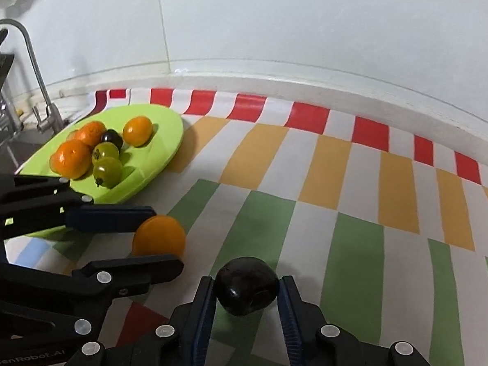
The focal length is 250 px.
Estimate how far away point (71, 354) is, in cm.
6.4
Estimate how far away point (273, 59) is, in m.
0.257
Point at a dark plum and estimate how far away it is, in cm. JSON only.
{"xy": [246, 291], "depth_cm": 10.8}
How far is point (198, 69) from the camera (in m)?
0.296
